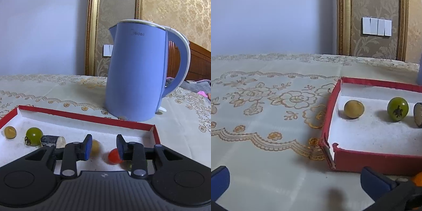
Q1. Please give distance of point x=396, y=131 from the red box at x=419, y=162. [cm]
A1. 9.6

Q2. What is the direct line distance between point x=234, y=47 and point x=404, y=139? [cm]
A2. 101.0

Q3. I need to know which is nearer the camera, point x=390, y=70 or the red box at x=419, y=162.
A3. red box at x=419, y=162

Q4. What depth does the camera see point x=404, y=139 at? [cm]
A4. 24.1

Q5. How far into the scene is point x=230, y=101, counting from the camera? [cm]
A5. 33.6

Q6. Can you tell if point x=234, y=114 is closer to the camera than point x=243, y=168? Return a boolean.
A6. False

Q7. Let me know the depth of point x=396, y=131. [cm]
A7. 25.7

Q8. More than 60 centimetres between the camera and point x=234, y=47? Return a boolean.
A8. True

